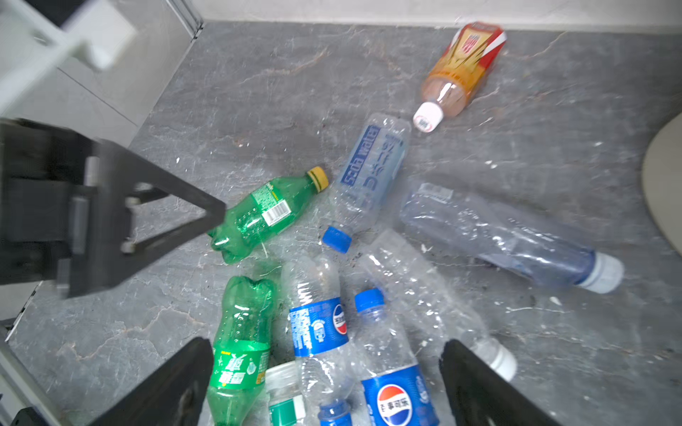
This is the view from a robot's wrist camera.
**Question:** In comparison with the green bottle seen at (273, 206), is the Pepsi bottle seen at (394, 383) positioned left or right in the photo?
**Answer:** right

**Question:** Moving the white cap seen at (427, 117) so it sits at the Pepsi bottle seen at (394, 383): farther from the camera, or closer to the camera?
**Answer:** closer

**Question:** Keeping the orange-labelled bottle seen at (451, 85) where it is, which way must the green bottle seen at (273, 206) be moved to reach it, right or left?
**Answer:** right

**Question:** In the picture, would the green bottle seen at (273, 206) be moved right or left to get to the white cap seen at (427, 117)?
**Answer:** right

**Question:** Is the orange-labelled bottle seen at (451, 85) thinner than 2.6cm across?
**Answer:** no

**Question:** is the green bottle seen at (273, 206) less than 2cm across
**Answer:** no

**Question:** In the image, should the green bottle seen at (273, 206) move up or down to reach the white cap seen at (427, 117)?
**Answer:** up

